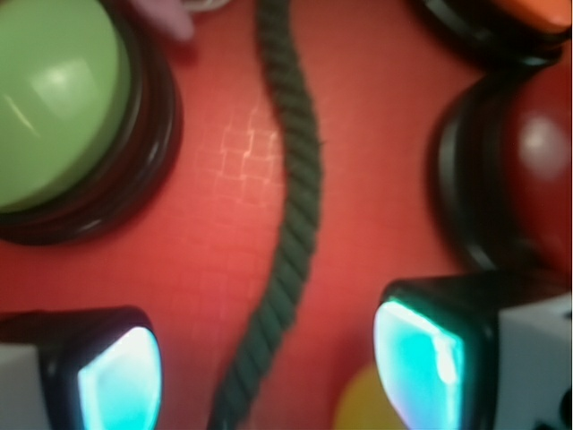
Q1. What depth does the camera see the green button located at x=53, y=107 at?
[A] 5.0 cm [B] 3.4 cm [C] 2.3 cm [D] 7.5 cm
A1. D

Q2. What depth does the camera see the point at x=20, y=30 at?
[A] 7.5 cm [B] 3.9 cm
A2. A

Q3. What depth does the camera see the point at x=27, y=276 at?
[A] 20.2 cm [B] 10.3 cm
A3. B

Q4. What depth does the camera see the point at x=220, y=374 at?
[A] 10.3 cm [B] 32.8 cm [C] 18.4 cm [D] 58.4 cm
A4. A

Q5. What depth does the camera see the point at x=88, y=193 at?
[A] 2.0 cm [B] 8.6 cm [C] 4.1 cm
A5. B

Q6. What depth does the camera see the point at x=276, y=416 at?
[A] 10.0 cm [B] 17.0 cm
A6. A

